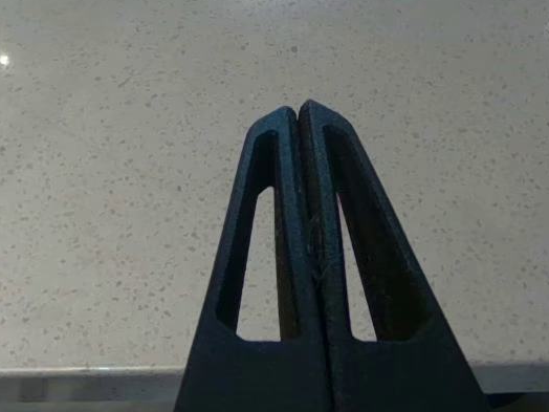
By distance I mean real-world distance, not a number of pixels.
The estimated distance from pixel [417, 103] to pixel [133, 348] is 22.0 centimeters.
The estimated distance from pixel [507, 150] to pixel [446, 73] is 6.9 centimeters.
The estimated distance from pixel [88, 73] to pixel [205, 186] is 13.0 centimeters.
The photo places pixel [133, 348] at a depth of 32.1 centimeters.
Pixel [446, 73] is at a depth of 42.2 centimeters.
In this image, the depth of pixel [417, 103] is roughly 40.8 centimeters.
